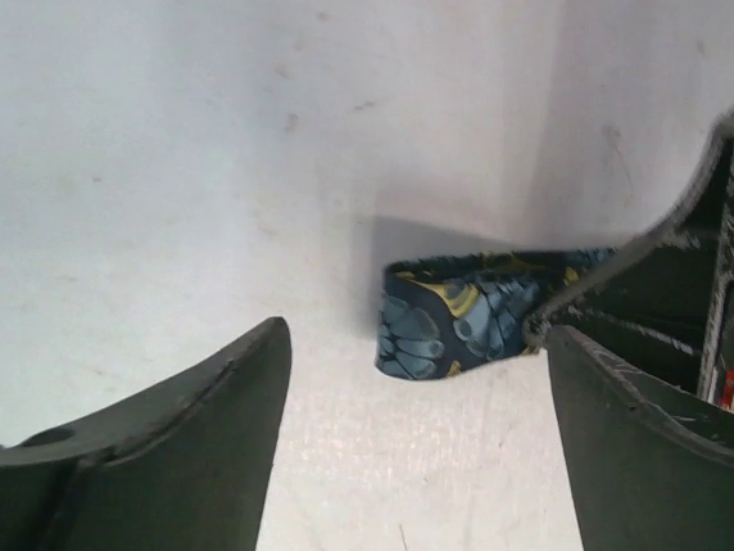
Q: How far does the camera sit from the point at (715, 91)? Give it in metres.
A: ~0.270m.
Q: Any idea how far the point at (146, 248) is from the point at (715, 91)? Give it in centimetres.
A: ~28.4cm.
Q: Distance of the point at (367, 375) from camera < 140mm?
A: No.
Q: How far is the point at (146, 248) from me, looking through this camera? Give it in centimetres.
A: ~21.8cm.
